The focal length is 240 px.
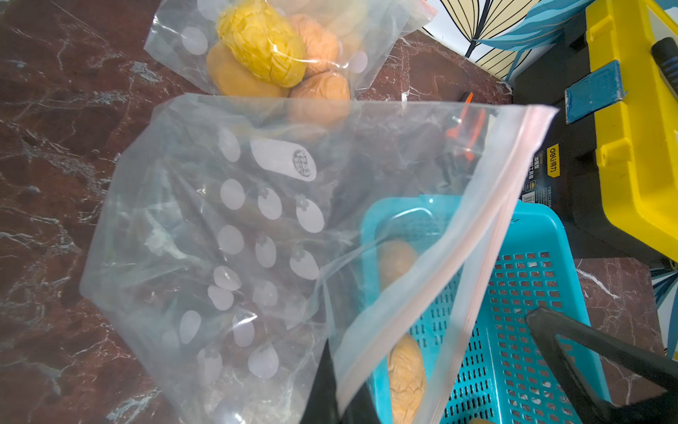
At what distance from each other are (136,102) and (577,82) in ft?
1.922

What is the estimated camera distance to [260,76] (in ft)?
0.763

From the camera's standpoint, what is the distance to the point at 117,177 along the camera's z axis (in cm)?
23.6

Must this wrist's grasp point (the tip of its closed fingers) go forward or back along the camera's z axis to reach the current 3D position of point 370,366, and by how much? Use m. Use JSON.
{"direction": "back", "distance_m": 0.020}

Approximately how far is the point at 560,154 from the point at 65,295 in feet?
1.958

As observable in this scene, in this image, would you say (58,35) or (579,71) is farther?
(579,71)

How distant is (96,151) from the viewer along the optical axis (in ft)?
0.777

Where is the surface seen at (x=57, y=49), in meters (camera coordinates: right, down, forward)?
(-0.292, -0.157, 0.246)

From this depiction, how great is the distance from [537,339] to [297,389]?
7.91 inches

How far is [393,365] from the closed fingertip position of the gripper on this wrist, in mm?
167

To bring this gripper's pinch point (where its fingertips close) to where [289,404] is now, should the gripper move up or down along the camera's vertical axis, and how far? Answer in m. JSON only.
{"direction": "down", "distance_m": 0.122}

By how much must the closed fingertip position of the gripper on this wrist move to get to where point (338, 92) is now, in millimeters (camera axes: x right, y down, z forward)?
(0, -167, 154)

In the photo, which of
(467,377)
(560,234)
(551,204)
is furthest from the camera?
(551,204)

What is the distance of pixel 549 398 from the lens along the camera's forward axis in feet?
0.892

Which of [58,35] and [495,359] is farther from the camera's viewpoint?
[495,359]

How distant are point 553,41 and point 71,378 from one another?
0.803 meters

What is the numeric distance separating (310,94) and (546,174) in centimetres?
36.4

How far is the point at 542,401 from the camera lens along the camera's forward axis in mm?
277

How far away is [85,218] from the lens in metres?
0.222

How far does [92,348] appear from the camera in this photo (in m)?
0.204

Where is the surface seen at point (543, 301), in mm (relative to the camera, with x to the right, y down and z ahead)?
(247, 102, 285)

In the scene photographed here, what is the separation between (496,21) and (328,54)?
0.399 meters

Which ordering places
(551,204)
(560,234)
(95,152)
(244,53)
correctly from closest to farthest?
(244,53), (95,152), (560,234), (551,204)

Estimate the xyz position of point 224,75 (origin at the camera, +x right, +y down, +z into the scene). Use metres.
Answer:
(-0.120, -0.134, 0.250)

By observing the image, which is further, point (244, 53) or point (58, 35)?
point (58, 35)

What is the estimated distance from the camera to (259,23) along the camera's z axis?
8.07 inches

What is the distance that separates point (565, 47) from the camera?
40.0cm
